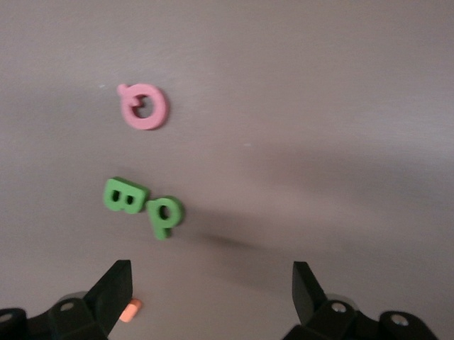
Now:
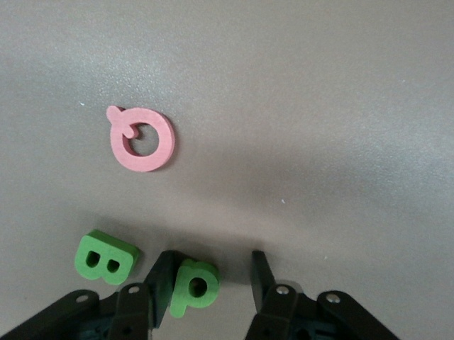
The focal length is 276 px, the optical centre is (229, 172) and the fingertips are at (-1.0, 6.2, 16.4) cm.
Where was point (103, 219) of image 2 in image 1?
[121, 167]
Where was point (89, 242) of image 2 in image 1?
[111, 183]
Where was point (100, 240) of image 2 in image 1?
[120, 181]
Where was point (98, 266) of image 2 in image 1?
[119, 201]
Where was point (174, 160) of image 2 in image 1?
[168, 120]
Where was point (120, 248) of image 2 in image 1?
[134, 186]
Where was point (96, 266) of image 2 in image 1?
[118, 201]
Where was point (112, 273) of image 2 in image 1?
[129, 205]
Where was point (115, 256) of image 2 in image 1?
[131, 192]
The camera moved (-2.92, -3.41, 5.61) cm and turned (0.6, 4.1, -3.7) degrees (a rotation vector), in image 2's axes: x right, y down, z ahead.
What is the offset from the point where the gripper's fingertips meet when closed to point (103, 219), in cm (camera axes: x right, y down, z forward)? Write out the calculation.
Match in image 1: (121, 167)
Lens distortion: small
Without the rotation = (121, 167) rotated by (-0.6, -4.1, 3.7) degrees = (98, 162)
Shift in y = 162 - 219 = -57 px
Pixels from centre = 162 - 172 = -10 px
Depth = (focal length · move down - pixels from centre · move ahead) / shift = (276 · (-3.41) - (-10) · 5.61) / (-57) = (-941.16 - (-56.1)) / (-57) = -885.06 / (-57) = 15.5 cm
Right of the camera = (x - centre x) · depth / focal length = (103 - 229) · 15.5 / 276 = -7.1 cm
Down from the camera = (y - centre y) · depth / focal length = (219 - 172) · 15.5 / 276 = 2.6 cm
From the fingertips = (right, down, depth) - fingertips = (-7.1, 2.6, 15.5) - (-1.0, 6.2, 16.4) = (-6.1, -3.6, -0.9) cm
Between the fingers? no
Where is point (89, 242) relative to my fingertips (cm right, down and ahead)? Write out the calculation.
Match in image 1: (111, 183)
Lens distortion: small
Without the rotation = (111, 183) rotated by (-0.6, -4.1, 3.7) degrees = (86, 178)
Shift in y = 178 - 242 = -64 px
Pixels from centre = 178 - 172 = 6 px
Depth = (focal length · move down - pixels from centre · move ahead) / shift = (276 · (-3.41) - 6 · 5.61) / (-64) = (-941.16 - 33.66) / (-64) = -974.82 / (-64) = 15.2 cm
Right of the camera = (x - centre x) · depth / focal length = (89 - 229) · 15.2 / 276 = -7.7 cm
Down from the camera = (y - centre y) · depth / focal length = (242 - 172) · 15.2 / 276 = 3.9 cm
From the fingertips = (right, down, depth) - fingertips = (-7.7, 3.9, 15.2) - (-1.0, 6.2, 16.4) = (-6.7, -2.3, -1.2) cm
Between the fingers? no
